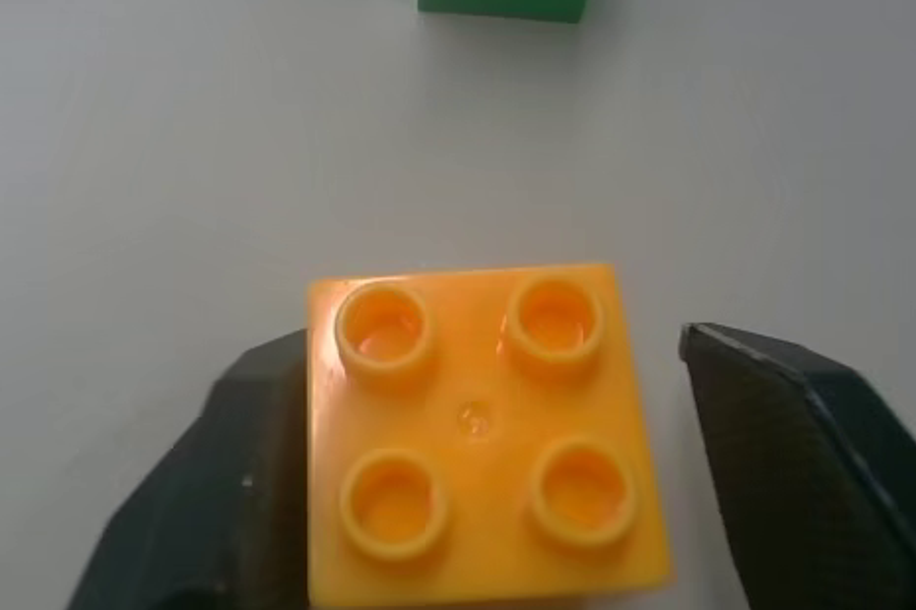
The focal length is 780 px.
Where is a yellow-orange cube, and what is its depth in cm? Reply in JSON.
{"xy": [479, 473], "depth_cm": 7.6}
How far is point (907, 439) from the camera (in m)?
0.068
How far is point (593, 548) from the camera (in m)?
0.068
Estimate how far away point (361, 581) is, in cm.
7.1
